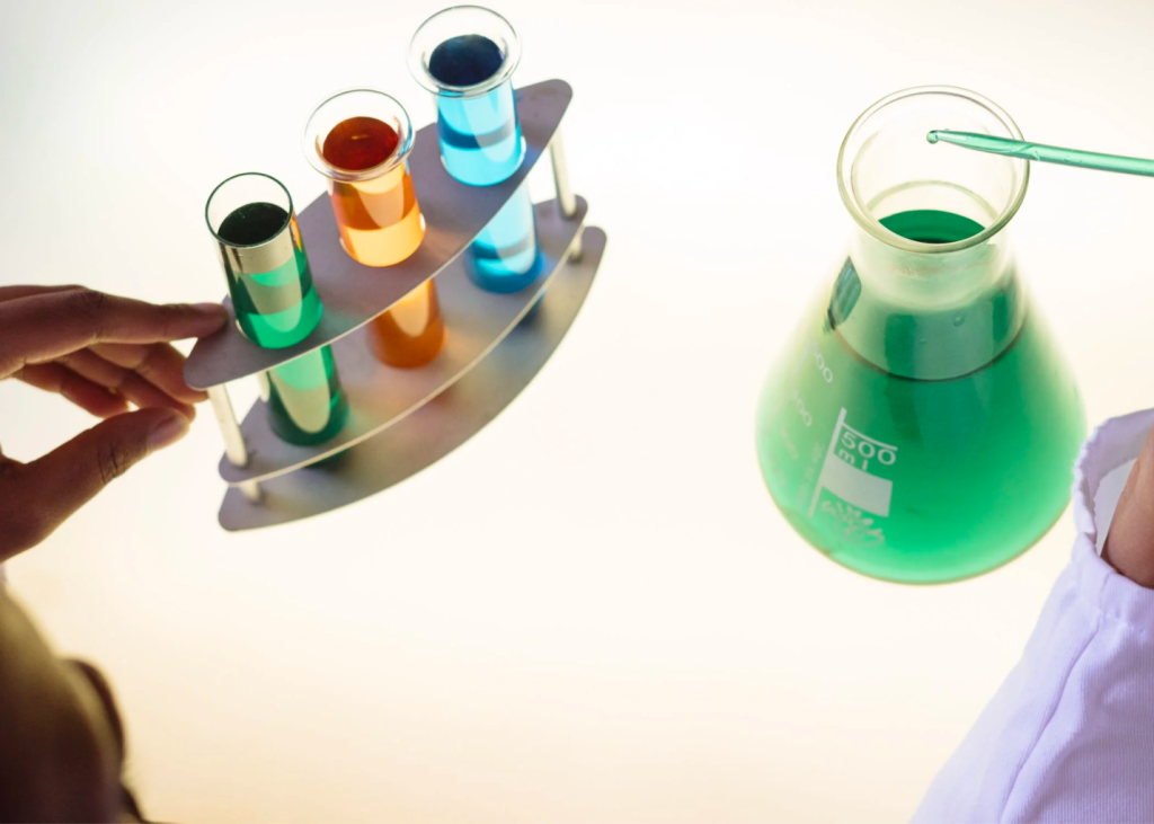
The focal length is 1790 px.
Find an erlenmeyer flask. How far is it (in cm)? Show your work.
Location: (923, 364)
Opposite edges: (913, 582), (933, 87)
Apparent span = √((933 − 913)² + (582 − 87)²) = 495 px
Real span ≈ 14.9 cm
Depth = focal length × real span / apparent span = 1790 × 14.9 / 495 = 53.9 cm
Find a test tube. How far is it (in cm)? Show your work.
Location: (376, 209)
Opposite edges: (346, 91), (418, 364)
Apparent span = √((418 − 346)² + (364 − 91)²) = 282 px
Real span ≈ 8.9 cm
Depth = focal length × real span / apparent span = 1790 × 8.9 / 282 = 56.5 cm
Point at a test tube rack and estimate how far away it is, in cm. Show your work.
Location: (406, 395)
Opposite edges: (220, 520), (569, 100)
Apparent span = √((569 − 220)² + (520 − 100)²) = 546 px
Real span ≈ 19.0 cm
Depth = focal length × real span / apparent span = 1790 × 19.0 / 546 = 62.3 cm
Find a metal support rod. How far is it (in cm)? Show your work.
Location: (564, 187)
Opposite edges: (555, 132), (577, 259)
Apparent span = √((577 − 555)² + (259 − 132)²) = 129 px
Real span ≈ 4.6 cm
Depth = focal length × real span / apparent span = 1790 × 4.6 / 129 = 63.8 cm
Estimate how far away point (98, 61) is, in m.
0.772
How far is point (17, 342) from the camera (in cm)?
59.2
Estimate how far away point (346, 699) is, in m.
0.656
